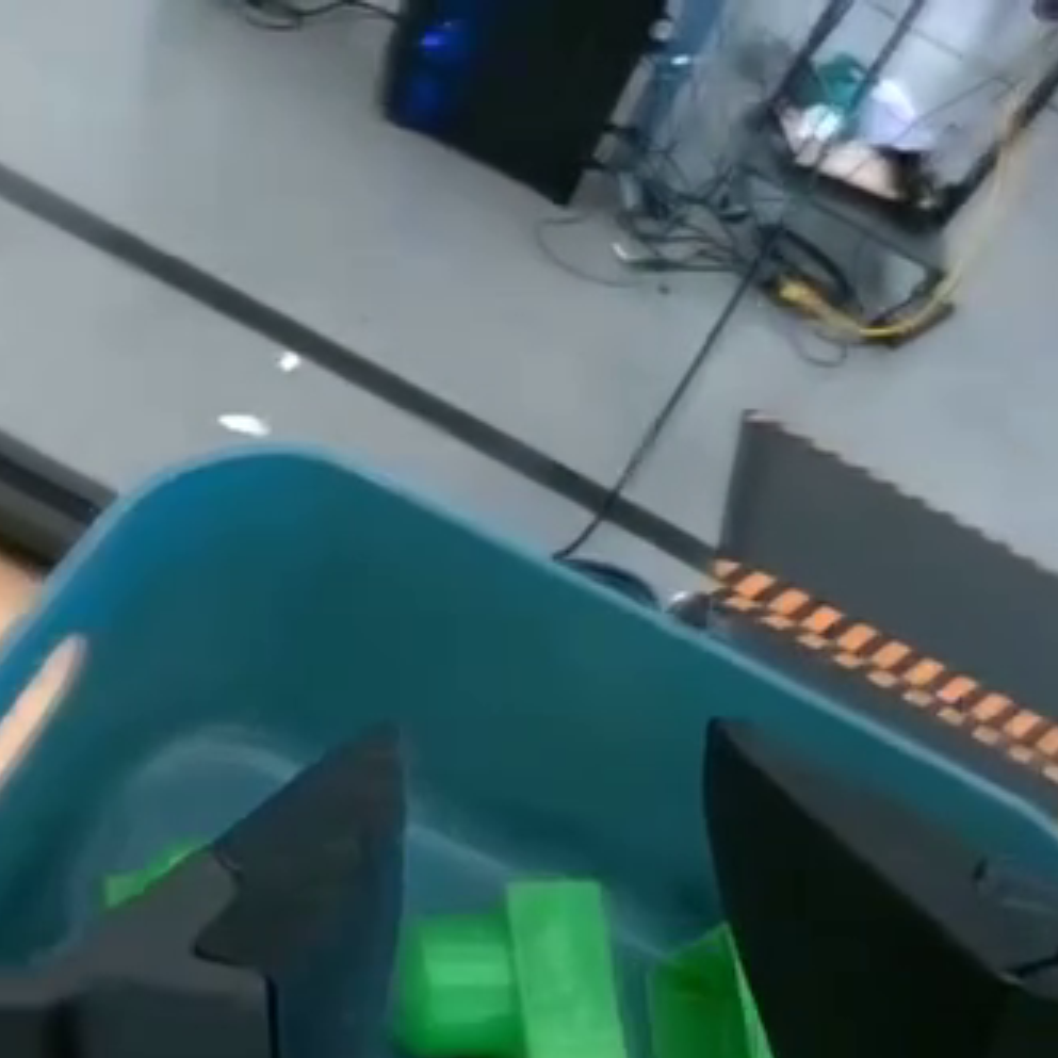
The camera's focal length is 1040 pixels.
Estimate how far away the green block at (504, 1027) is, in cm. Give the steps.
Actual size ~ 4.0 cm
Edges: (401, 1044), (618, 1009)
Size in pixels = sqrt((618 - 401)**2 + (1044 - 1009)**2) = 220 px
Depth = focal length * actual size / size in pixels = 1040 * 4.0 / 220 = 18.9 cm
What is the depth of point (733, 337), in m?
2.07
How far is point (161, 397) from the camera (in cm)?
143.4
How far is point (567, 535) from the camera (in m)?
1.55
